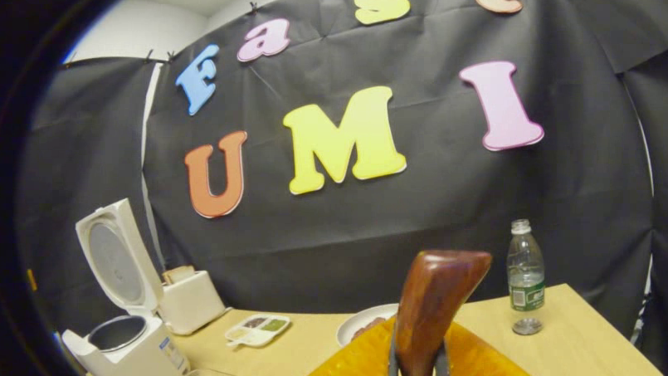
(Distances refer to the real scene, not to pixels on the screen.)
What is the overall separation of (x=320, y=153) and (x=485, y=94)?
502 millimetres

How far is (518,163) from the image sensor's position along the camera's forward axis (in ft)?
1.809

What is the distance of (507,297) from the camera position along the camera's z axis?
0.444 metres

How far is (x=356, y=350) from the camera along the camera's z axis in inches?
3.98

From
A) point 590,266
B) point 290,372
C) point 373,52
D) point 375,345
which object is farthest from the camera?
point 373,52

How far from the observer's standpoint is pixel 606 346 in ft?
0.501

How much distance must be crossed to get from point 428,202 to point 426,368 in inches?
23.47

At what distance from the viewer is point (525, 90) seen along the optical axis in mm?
540

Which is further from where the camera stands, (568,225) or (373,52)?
(373,52)

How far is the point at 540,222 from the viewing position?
20.48 inches

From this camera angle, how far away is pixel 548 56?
51.2cm

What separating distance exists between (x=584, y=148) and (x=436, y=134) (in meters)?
0.426

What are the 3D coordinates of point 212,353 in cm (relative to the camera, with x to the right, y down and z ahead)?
(-34.4, 42.5, 48.6)

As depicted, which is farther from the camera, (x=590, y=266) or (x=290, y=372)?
(x=590, y=266)

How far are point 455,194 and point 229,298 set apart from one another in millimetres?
836

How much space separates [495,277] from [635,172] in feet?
1.862

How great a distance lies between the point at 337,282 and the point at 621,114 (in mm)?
1042

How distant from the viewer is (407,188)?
0.673 m

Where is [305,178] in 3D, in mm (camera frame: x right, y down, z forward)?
(-86, -34, 797)

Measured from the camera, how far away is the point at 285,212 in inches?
31.55

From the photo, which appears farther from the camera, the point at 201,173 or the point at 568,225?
the point at 201,173

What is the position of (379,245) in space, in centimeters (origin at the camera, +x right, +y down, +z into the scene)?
(11.9, 17.4, 68.9)

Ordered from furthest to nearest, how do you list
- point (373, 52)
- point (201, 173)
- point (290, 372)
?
point (201, 173) → point (373, 52) → point (290, 372)
